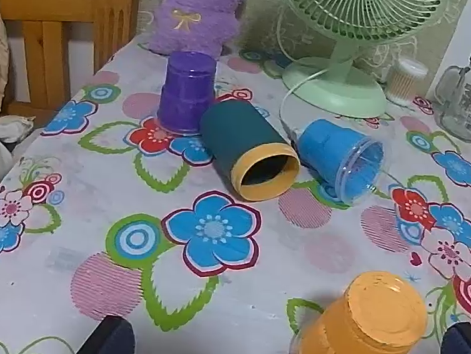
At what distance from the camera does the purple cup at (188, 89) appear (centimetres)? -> Relative to the camera, the purple cup at (188, 89) sits at a depth of 37.9cm.
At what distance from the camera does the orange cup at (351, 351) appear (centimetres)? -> Relative to the camera, the orange cup at (351, 351) sits at a depth of 20.8cm.
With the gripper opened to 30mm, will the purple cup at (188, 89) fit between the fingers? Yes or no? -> No
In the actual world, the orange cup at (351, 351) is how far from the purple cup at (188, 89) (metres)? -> In the real scene, the orange cup at (351, 351) and the purple cup at (188, 89) are separated by 0.303m, point to point.
